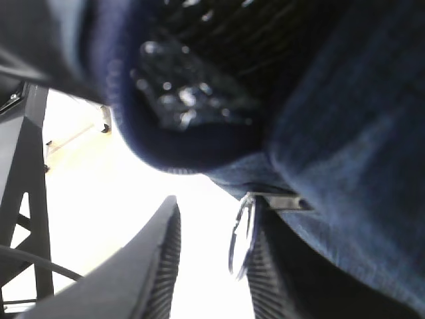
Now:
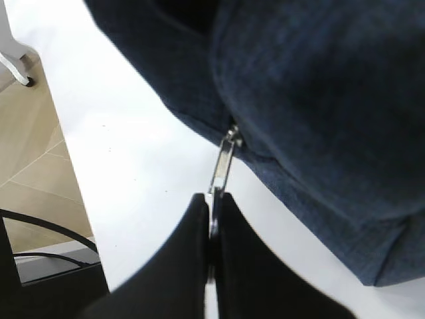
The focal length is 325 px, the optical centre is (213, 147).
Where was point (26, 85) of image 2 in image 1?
[102, 131]
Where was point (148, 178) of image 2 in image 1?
[188, 248]
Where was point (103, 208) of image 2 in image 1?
hidden
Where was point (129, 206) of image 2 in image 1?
hidden
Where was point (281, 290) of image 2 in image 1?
on the gripper
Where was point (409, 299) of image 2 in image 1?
out of view
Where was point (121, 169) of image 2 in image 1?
hidden
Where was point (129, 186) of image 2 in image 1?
hidden
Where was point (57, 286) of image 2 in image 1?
out of view
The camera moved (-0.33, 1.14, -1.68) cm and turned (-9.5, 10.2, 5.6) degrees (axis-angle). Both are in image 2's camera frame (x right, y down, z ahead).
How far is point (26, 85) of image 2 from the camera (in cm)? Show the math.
In image 1: (102, 131)
Lens distortion: small
Without the rotation = (102, 131) rotated by (9.5, -10.2, -5.6) degrees = (25, 88)
Shift in y = 88 - 85 = 3 px, too small to triangulate
Depth by eye ~ 150.2 cm
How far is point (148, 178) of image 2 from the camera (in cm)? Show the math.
In image 1: (188, 248)
Lens distortion: small
Without the rotation = (188, 248) rotated by (9.5, -10.2, -5.6) degrees = (138, 198)
Shift in y = 198 - 178 = 20 px
Pixels from centre = 198 - 147 = 51 px
Depth = (focal length * move down - pixels from centre * move ahead) / shift = (325 * 1.14 - 51 * (-1.68)) / 20 = (370.5 - (-85.68)) / 20 = 456.18 / 20 = 22.8 cm
